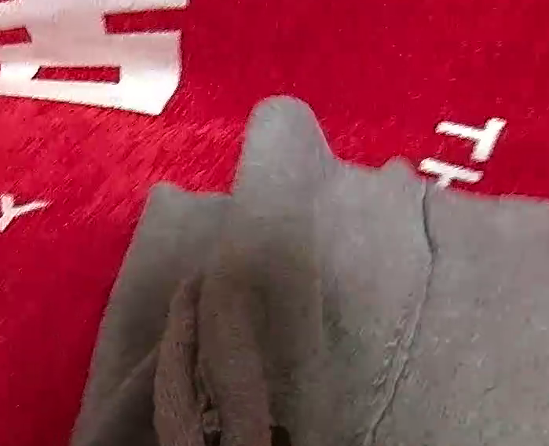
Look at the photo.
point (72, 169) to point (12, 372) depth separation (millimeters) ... 93
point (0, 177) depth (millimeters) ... 242
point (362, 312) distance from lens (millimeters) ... 146
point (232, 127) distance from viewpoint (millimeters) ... 303
